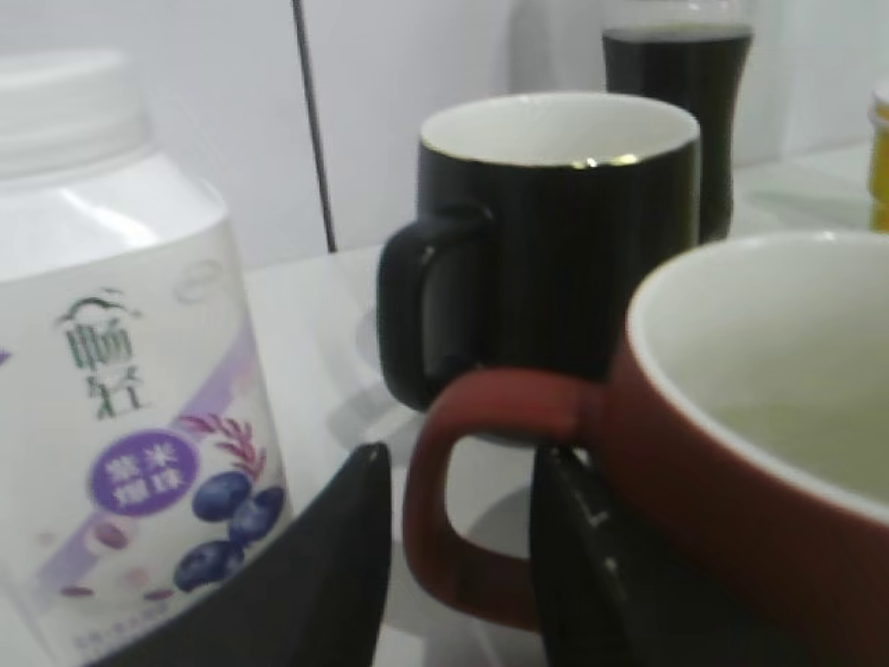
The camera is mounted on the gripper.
[request] how much to move the arm left or right and up or down so it lines up with the red cup at 752,459
[reply] 3.4 cm right; 3.0 cm up.
[request] Estimate how far from the lens the red cup at 752,459 is.
[reply] Around 8.1 cm.
